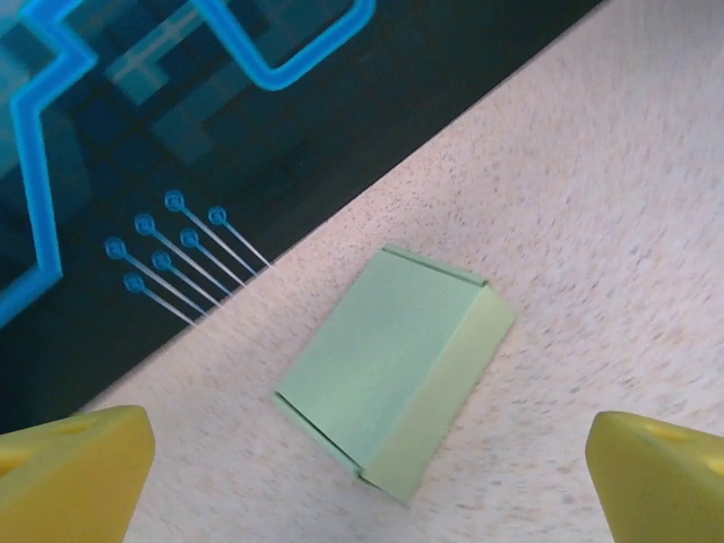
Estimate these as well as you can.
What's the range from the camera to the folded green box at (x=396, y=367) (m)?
Estimated at 0.293 m.
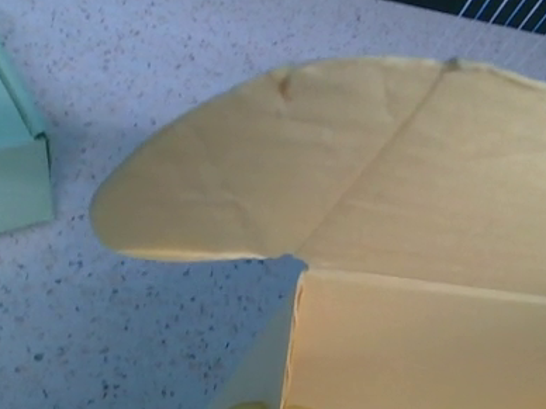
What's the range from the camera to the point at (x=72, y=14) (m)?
Estimated at 0.331 m.
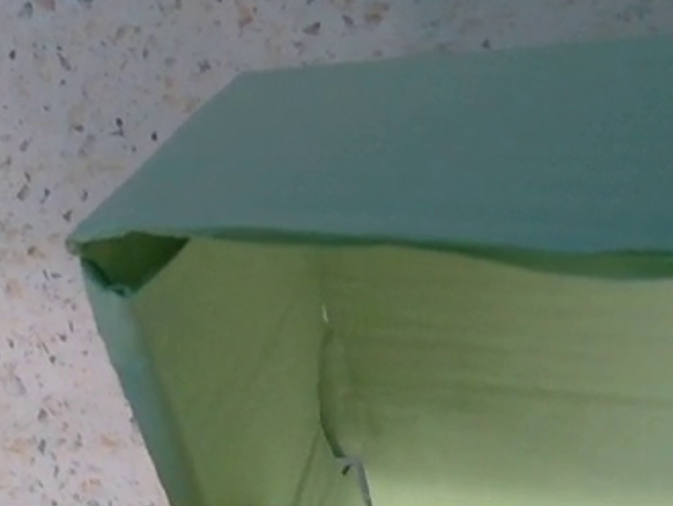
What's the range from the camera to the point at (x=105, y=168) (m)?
Estimated at 0.154 m.
